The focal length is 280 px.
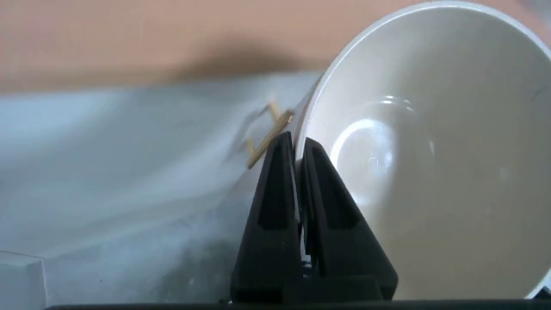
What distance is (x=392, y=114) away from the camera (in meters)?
0.165

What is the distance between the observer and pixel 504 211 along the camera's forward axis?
0.495ft

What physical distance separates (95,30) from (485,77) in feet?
0.643

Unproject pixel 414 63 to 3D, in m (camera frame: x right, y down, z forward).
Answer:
(0.072, -0.050, 0.144)

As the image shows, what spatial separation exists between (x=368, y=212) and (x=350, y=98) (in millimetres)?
69

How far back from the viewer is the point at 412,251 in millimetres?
162

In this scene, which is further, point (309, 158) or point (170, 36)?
point (170, 36)

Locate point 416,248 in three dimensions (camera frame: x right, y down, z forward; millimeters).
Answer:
(83, 52, 162)

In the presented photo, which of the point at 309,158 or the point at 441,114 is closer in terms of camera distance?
the point at 309,158

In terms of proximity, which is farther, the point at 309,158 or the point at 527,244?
the point at 527,244

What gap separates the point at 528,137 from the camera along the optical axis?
142mm

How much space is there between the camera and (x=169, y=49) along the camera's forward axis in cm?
14.6

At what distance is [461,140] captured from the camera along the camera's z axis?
16.2 centimetres

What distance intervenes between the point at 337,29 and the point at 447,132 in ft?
0.365

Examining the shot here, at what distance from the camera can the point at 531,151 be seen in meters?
0.143

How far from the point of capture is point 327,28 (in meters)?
0.209

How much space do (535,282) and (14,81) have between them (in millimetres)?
244

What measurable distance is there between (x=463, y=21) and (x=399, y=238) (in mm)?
117

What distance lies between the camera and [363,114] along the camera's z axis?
0.161m

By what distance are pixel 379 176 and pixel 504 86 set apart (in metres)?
0.077

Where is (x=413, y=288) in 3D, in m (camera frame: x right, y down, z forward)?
(0.074, 0.069, 0.148)
